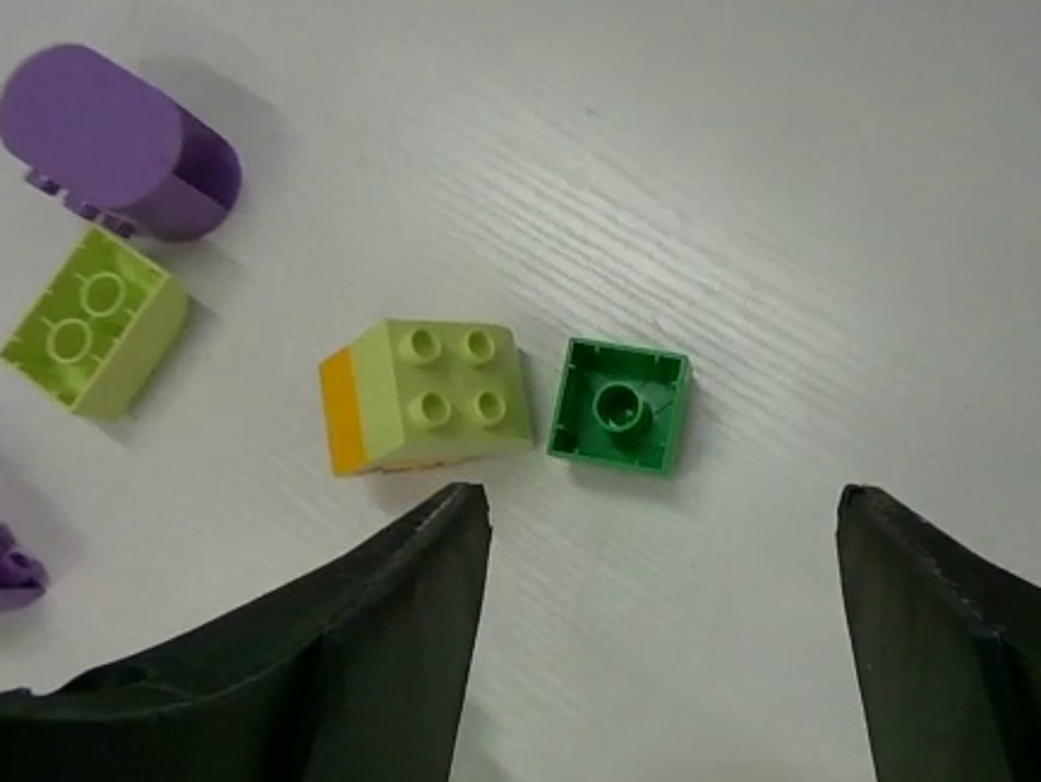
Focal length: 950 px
Scanning this photo from top to bottom, which do you reach first, the lime-green brick @ <104, 322> or the plain purple rounded lego @ <99, 135>?
(A) the plain purple rounded lego
(B) the lime-green brick
=> A
Would shoving the lime-green brick @ <104, 322> rightward bring it closer to the middle of the picture?
(A) yes
(B) no
=> A
